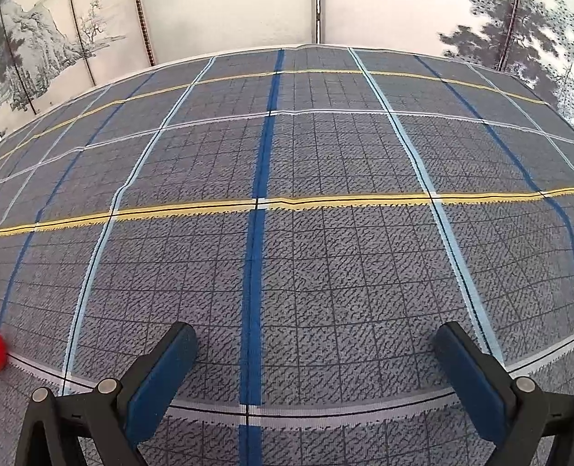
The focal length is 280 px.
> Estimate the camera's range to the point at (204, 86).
11.5 inches
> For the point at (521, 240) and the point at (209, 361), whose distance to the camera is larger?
the point at (521, 240)
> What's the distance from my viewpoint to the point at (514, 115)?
9.2 inches
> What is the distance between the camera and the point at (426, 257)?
5.1 inches
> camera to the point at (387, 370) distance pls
3.9 inches
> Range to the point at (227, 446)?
3.3 inches
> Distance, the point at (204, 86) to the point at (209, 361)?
11.8 inches
